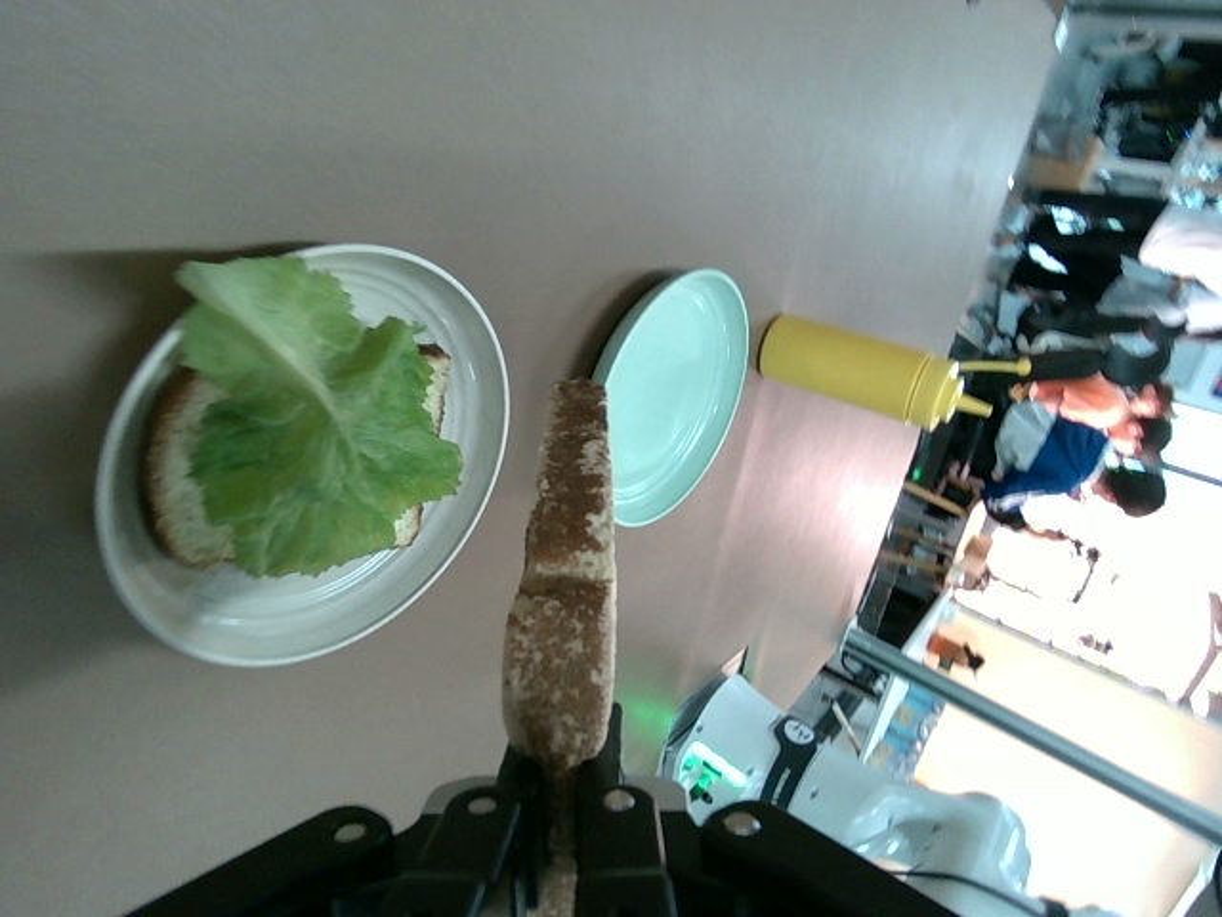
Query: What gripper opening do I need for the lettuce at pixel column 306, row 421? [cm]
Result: ~9.6 cm
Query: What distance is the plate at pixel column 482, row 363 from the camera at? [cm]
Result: ~39.5 cm
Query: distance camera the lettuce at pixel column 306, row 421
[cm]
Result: ~29.9 cm
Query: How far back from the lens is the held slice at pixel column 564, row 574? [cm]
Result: ~14.5 cm
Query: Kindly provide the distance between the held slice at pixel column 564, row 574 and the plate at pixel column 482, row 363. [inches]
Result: ~10.6 in
